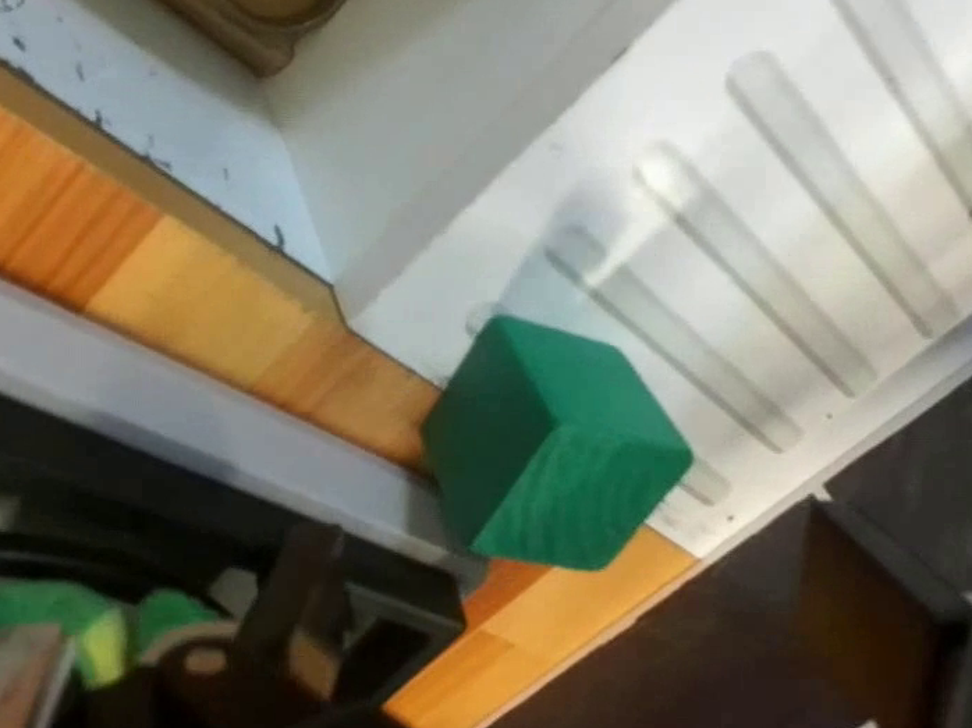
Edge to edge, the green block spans 1.5 in.
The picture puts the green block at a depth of 6.0 in.
